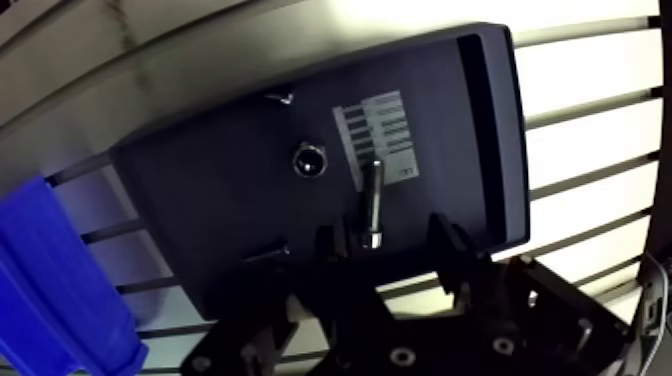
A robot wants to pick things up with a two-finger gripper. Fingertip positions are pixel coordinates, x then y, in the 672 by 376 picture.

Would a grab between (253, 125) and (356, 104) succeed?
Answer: No

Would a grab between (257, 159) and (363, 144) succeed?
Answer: Yes

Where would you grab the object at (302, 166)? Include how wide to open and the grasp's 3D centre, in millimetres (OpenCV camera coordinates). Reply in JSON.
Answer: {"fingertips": [[272, 151], [348, 159]], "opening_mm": 40, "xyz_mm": [-6, -19, 202]}

